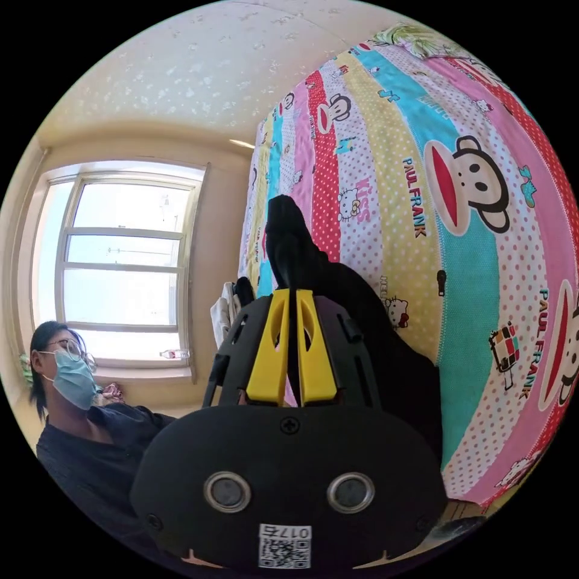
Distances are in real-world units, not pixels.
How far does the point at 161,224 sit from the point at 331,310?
1.343m

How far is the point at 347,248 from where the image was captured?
289 millimetres

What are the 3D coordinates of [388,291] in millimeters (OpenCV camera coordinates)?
(153, -7, 227)

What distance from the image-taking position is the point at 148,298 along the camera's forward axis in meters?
0.915

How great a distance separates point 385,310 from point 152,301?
1.270 m

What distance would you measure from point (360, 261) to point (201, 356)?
1083mm

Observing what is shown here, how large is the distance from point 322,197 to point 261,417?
395 millimetres

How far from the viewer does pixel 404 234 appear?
0.205 metres

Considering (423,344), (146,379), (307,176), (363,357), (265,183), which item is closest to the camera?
(363,357)

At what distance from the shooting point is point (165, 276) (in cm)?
96.5

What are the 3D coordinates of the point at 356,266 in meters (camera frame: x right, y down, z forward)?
(0.119, -0.050, 0.273)

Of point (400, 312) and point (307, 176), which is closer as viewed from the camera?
point (400, 312)

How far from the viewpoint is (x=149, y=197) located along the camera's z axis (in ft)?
2.853

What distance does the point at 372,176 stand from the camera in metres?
0.234

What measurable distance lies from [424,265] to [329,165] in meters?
0.299

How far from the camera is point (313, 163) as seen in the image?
1.154 ft

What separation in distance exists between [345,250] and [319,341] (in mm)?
252

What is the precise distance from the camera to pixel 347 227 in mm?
286

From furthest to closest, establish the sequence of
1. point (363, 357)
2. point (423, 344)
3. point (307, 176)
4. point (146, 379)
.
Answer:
point (146, 379)
point (307, 176)
point (423, 344)
point (363, 357)

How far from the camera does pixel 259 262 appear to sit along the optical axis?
585mm

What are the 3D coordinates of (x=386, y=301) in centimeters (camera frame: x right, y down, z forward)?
(15.0, 0.8, 22.8)

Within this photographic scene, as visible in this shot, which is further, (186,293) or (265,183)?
(186,293)
